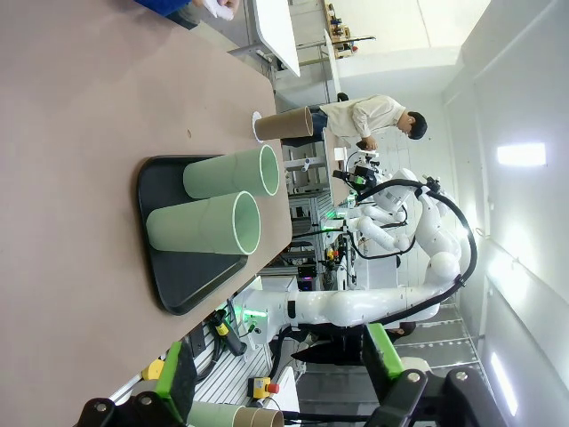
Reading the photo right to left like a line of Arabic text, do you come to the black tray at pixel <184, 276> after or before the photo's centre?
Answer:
After.
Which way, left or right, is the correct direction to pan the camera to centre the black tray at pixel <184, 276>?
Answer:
Left.
